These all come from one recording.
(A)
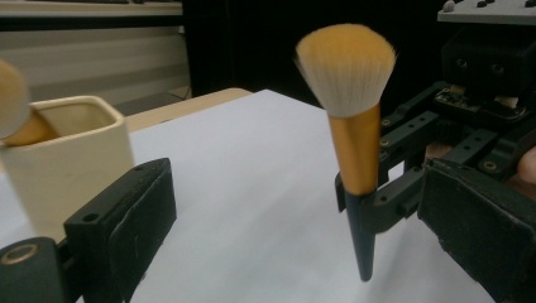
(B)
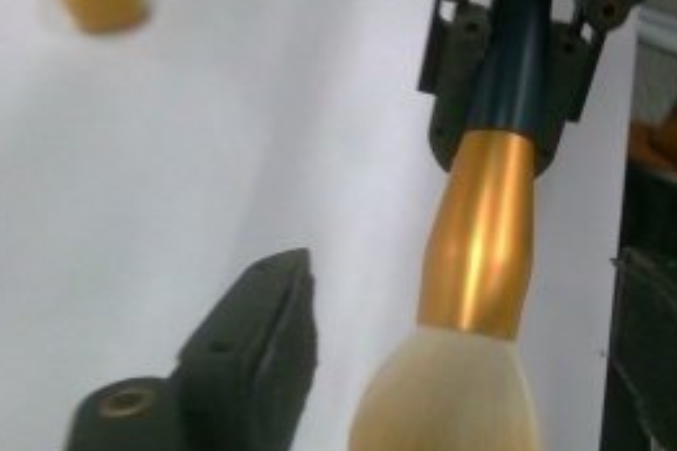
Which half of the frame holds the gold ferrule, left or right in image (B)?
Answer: right
